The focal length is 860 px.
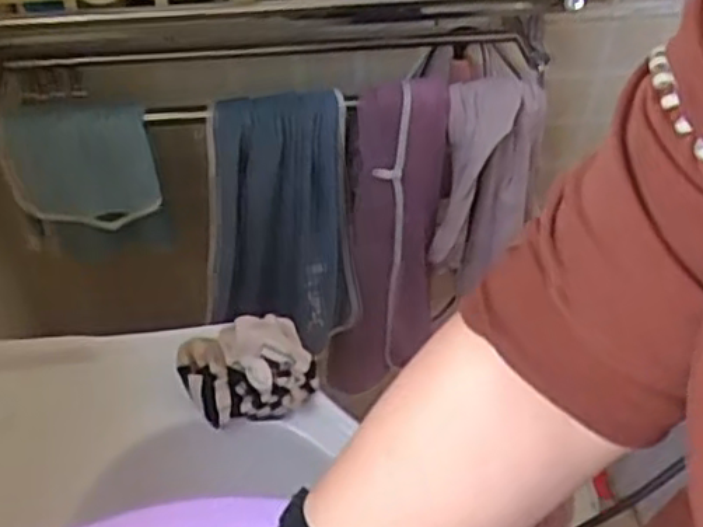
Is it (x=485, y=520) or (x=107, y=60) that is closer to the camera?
(x=485, y=520)

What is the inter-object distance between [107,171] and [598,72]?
572 millimetres

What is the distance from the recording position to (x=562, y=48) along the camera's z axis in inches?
38.36

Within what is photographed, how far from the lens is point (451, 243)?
964mm

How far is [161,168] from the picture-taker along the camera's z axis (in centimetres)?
88.5

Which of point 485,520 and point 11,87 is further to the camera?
point 11,87

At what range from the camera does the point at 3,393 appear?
0.729 metres

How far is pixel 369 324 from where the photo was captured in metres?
1.075

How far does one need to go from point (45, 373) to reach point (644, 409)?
53.9 centimetres

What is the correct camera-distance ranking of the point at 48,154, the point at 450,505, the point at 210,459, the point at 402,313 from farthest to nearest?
1. the point at 402,313
2. the point at 48,154
3. the point at 210,459
4. the point at 450,505

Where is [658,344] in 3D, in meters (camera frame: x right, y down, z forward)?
(0.115, 0.030, 0.329)

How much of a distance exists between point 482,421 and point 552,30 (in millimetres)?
686

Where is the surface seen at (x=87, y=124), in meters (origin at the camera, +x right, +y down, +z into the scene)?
(-0.252, -0.133, 0.815)

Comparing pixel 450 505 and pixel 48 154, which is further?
pixel 48 154

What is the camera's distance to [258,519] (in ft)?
1.652

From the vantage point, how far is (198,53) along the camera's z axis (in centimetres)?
84.1

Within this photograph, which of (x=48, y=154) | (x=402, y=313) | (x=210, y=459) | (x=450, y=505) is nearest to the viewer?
(x=450, y=505)

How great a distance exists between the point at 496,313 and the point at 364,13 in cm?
47.0

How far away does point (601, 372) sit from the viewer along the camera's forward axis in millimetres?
345

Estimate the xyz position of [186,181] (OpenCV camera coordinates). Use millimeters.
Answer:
(-175, -88, 914)

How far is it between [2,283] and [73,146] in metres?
0.222

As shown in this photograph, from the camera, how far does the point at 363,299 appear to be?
1038 mm

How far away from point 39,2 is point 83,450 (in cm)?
38.5
